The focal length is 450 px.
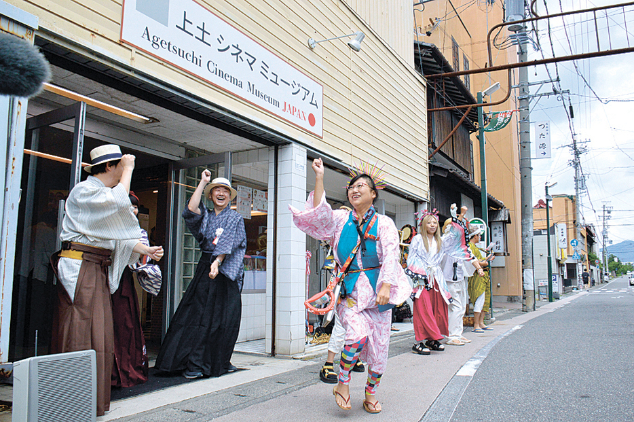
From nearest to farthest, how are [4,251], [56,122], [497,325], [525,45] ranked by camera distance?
1. [4,251]
2. [56,122]
3. [497,325]
4. [525,45]

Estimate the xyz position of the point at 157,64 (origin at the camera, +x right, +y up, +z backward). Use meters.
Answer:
(-1.47, 1.35, -4.16)

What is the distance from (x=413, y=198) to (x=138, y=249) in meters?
7.90

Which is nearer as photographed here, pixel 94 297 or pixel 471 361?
pixel 94 297

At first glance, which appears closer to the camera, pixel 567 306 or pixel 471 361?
pixel 471 361

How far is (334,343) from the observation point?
3.50 m

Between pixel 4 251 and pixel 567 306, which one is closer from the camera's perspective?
pixel 4 251

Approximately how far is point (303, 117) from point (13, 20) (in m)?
3.76

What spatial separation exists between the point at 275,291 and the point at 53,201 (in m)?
2.75

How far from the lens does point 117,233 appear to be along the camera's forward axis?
126 inches

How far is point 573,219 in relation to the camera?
59375 mm

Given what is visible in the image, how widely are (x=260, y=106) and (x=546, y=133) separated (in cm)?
1728

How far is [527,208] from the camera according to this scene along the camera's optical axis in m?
15.4

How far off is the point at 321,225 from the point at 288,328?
2651 mm

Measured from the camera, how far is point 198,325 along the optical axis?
4465mm

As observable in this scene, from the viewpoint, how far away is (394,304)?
349 cm

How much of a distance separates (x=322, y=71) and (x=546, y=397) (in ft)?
17.1

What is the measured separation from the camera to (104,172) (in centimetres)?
332

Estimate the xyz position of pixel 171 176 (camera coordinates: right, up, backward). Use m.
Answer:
(-1.95, 0.46, -6.04)

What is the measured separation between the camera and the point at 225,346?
4543 millimetres

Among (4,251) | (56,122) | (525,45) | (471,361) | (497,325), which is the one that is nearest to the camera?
(4,251)

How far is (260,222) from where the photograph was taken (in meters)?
7.63

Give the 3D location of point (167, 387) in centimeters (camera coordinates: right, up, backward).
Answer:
(-135, -158, -405)
